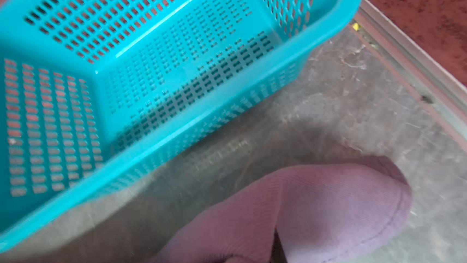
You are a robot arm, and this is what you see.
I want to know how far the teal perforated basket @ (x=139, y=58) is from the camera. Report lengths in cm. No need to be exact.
29
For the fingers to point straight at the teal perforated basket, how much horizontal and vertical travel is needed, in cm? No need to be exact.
left: 19 and up: 6
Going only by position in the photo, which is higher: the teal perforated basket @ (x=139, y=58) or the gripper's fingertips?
the teal perforated basket @ (x=139, y=58)
